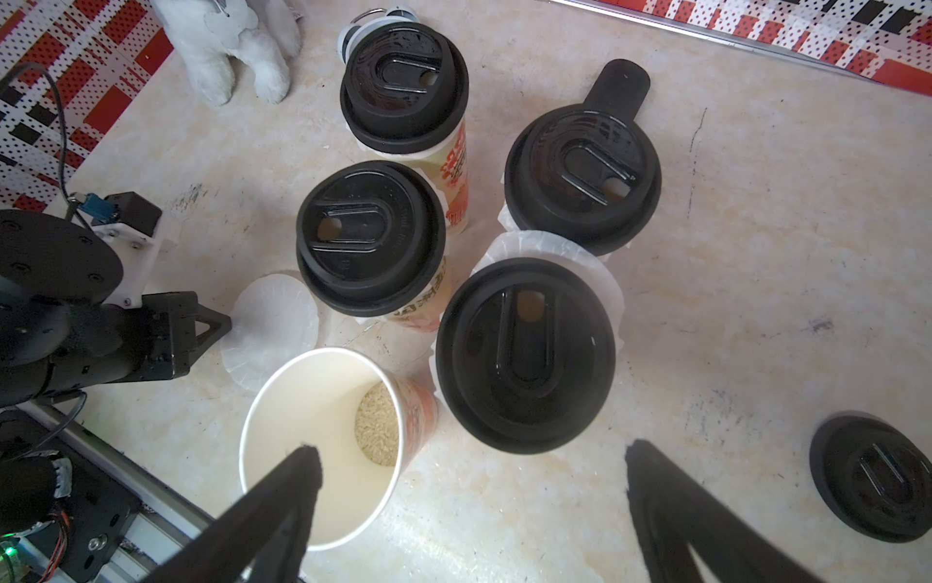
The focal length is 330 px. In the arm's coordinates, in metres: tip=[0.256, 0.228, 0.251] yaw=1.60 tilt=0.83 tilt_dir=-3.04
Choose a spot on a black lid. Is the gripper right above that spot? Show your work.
Black lid: pixel (525, 338)
Going straight down, the gripper lands at: (490, 435)
Error right in the image ~ 0.022 m
Error up in the image ~ 0.047 m
Image right, in the arm's axes = (cos(yaw), sin(yaw)) = (cos(1.60), sin(1.60)) = (-0.029, 1.000)
Image up, in the arm's axes = (-sin(yaw), cos(yaw)) = (-1.000, -0.029)
Move = error right * image right + error up * image up = 0.022 * (-0.029, 1.000) + 0.047 * (-1.000, -0.029) = (-0.048, 0.021) m
New position = tip + move = (0.256, 0.228) + (-0.048, 0.021) = (0.208, 0.249) m
Length of the move = sqrt((-0.048)**2 + 0.021**2) = 0.052 m
Lined up (within 0.02 m)? 0.052 >= 0.02, so no
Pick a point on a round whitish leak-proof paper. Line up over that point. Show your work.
Round whitish leak-proof paper: pixel (276, 320)
Going straight down, the gripper lands at: (490, 435)
Error right in the image ~ -0.239 m
Error up in the image ~ 0.110 m
Image right, in the arm's axes = (cos(yaw), sin(yaw)) = (cos(1.60), sin(1.60)) = (-0.029, 1.000)
Image up, in the arm's axes = (-sin(yaw), cos(yaw)) = (-1.000, -0.029)
Move = error right * image right + error up * image up = -0.239 * (-0.029, 1.000) + 0.110 * (-1.000, -0.029) = (-0.103, -0.242) m
New position = tip + move = (0.256, 0.228) + (-0.103, -0.242) = (0.153, -0.014) m
Length of the move = sqrt((-0.103)**2 + (-0.242)**2) = 0.263 m
Lined up before moving (within 0.02 m)? 0.263 >= 0.02, so no
